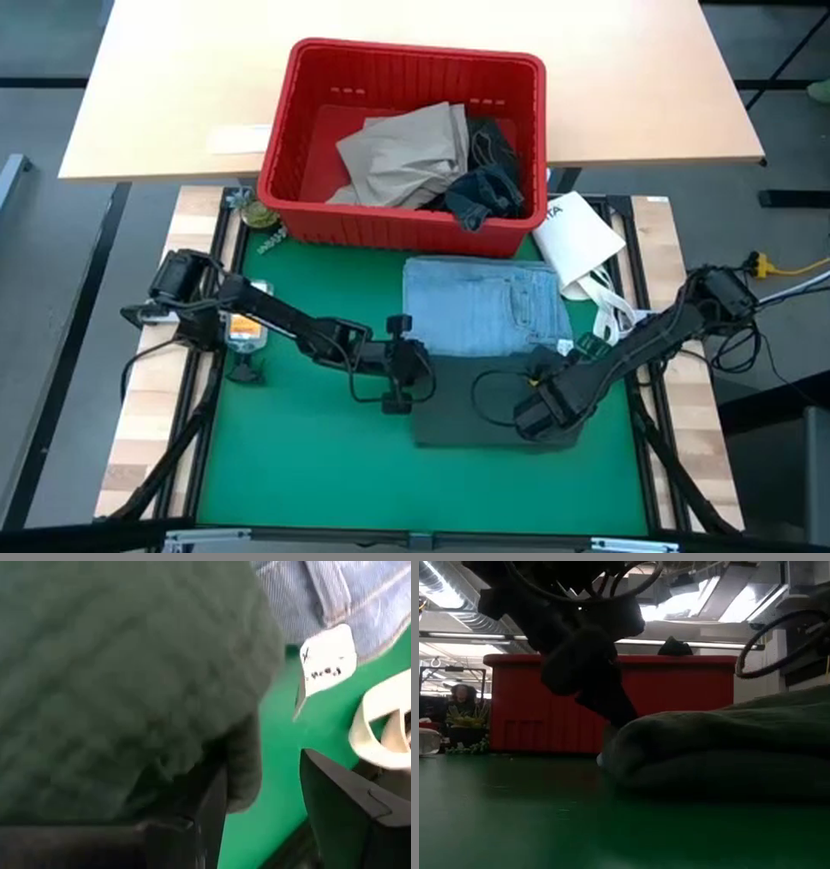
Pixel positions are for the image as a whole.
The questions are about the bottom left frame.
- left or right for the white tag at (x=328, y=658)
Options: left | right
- right
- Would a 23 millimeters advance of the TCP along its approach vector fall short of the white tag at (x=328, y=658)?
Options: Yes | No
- Yes
